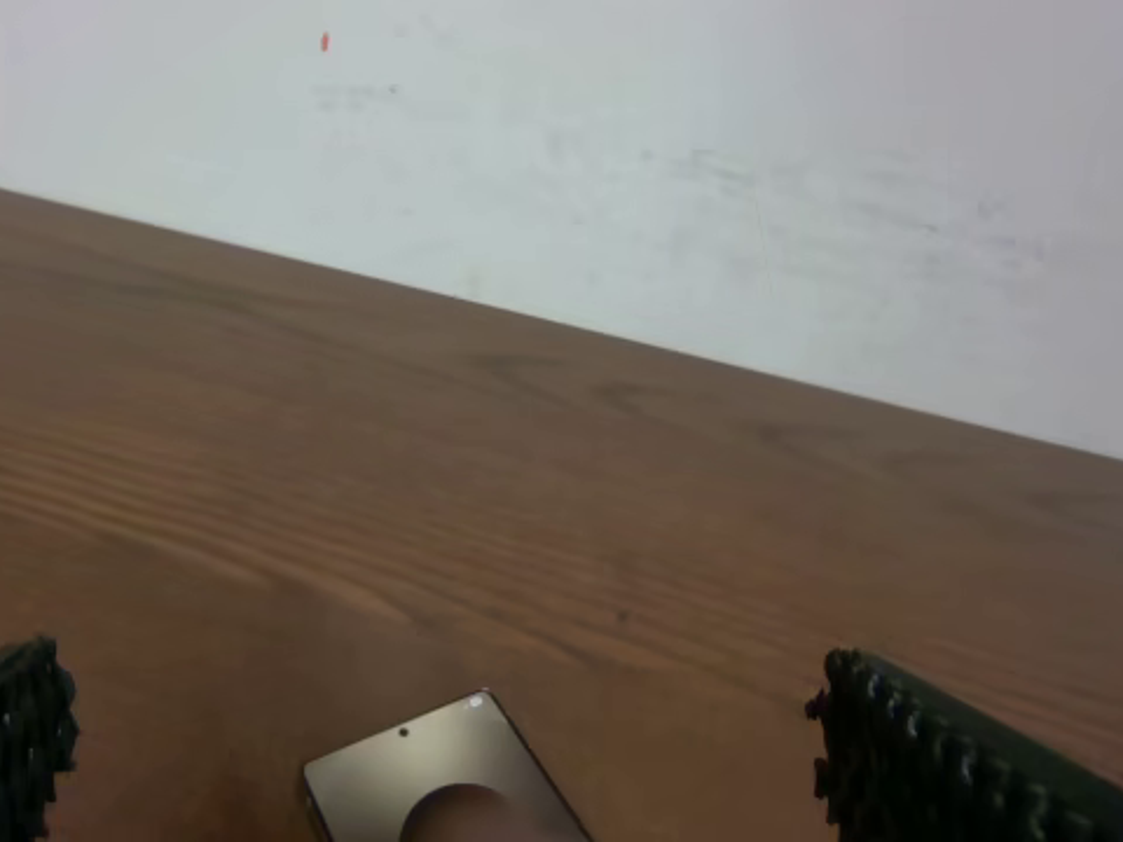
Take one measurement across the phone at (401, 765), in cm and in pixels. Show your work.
Actual size ≈ 8.0 cm
Endpoints: (305, 765), (539, 765)
Size in pixels = 539 − 305 = 234 px
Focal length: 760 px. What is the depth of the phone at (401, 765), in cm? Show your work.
Depth = focal length × actual size / size in pixels = 760 × 8.0 / 234 = 26.0 cm
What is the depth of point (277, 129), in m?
0.579
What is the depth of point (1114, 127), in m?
0.503
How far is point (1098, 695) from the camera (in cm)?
36.8
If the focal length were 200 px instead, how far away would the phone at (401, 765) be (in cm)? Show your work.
Depth = focal length × actual size / size in pixels = 200 × 8.0 / 234 = 6.8 cm
